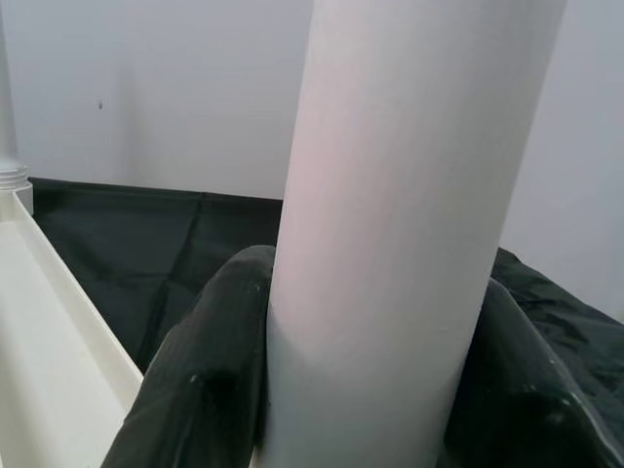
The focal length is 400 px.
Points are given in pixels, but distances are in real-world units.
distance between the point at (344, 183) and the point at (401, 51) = 19 mm
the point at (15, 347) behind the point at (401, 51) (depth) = 230 mm
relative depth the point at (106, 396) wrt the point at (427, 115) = 194 mm
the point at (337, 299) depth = 56 mm
